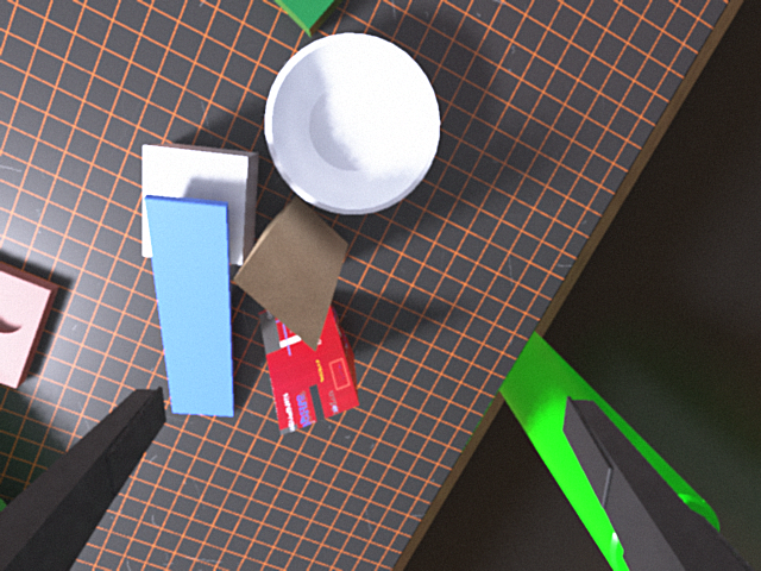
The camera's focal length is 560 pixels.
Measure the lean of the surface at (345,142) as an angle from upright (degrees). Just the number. 90
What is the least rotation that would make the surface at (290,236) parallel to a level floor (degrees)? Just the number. 79
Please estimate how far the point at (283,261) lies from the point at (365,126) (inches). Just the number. 4.6
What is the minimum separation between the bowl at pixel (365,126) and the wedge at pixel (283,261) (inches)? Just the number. 0.5
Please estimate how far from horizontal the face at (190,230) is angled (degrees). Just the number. 23
